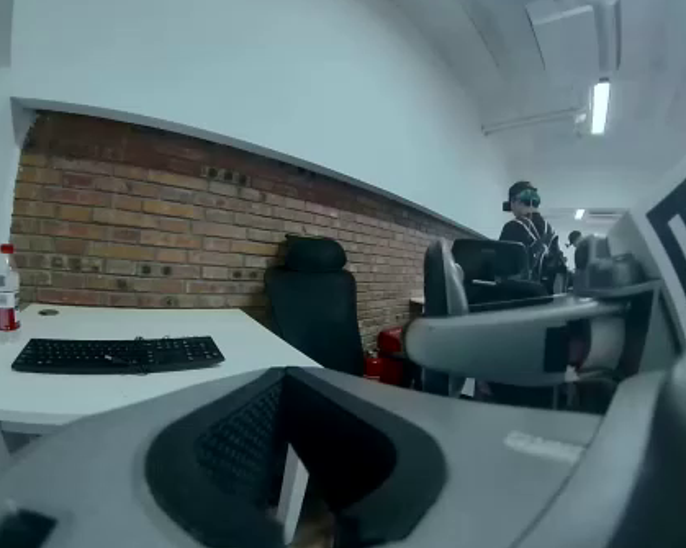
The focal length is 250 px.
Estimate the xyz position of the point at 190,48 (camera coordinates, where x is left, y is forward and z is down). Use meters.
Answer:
(0.486, 0.550, -0.805)

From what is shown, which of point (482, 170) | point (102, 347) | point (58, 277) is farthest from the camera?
point (482, 170)

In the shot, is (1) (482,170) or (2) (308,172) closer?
(2) (308,172)

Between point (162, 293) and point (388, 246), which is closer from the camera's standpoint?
point (162, 293)

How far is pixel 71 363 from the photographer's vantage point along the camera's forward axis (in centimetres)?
27.3

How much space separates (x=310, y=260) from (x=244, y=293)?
1.051 ft

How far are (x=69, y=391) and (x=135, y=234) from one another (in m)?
0.621

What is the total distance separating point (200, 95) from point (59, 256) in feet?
2.467

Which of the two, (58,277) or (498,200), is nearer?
(58,277)

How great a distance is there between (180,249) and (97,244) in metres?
0.308

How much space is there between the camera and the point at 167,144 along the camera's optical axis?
68.6 centimetres

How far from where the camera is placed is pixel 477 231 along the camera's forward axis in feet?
8.512

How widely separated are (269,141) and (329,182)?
478mm

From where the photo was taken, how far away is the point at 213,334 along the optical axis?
66.7 centimetres

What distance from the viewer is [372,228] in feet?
5.093

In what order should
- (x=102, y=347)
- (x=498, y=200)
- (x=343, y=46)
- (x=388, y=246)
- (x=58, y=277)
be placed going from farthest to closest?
(x=498, y=200) → (x=388, y=246) → (x=343, y=46) → (x=58, y=277) → (x=102, y=347)

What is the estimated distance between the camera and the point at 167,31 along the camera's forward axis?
47.5 cm

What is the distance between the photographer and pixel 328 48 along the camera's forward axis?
0.986m

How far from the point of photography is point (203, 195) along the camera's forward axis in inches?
32.29

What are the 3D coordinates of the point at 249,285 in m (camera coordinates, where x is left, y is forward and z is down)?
(0.399, 1.015, 0.055)

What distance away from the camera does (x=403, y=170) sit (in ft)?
4.926

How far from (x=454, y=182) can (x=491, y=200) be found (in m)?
1.302

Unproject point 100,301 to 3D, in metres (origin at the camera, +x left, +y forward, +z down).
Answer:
(0.820, 0.595, 0.120)
